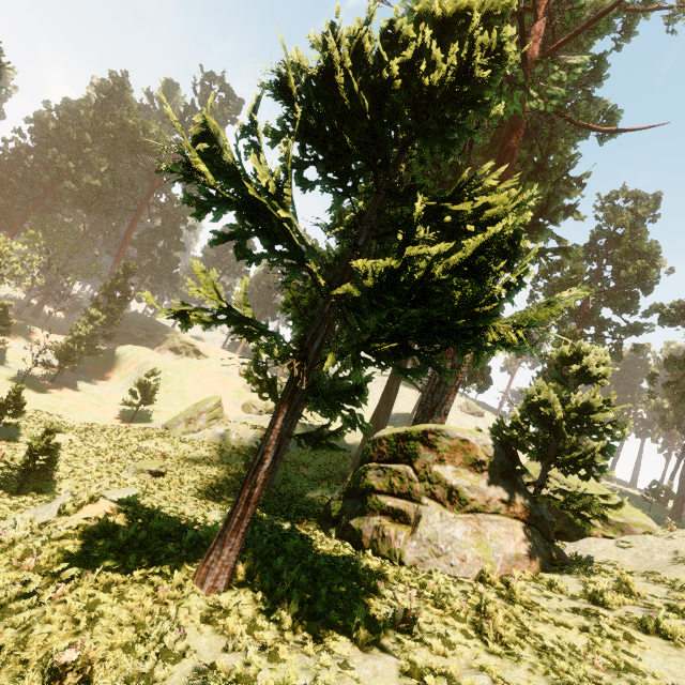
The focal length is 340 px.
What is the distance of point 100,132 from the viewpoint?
55469mm

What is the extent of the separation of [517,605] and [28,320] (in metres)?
71.1

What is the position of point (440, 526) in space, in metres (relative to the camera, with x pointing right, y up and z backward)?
(3.37, -6.32, -11.79)

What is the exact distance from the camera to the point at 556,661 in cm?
613

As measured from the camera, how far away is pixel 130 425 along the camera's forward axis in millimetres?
34562

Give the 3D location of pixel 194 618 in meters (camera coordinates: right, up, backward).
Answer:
(-2.76, -5.14, -6.38)

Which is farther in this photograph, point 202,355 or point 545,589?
point 202,355

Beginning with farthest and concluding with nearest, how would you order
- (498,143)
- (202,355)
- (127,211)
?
(202,355)
(127,211)
(498,143)

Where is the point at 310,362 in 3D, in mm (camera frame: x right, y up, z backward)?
(-741, -465, -8039)

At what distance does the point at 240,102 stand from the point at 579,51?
5938 centimetres

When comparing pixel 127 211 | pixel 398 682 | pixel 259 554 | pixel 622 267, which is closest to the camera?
pixel 398 682

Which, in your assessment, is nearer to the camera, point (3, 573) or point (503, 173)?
point (3, 573)

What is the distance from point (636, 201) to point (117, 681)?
178 feet

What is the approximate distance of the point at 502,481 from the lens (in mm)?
12945

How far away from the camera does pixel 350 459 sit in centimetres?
3641

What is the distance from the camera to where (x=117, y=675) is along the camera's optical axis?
468 centimetres

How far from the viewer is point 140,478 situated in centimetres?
2062

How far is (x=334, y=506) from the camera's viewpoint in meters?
16.5

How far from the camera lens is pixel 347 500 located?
15.8m

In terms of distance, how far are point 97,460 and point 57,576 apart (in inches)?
729

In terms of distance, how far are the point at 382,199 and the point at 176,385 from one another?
155 feet

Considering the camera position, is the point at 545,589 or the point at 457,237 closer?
the point at 457,237

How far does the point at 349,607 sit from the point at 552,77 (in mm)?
22494
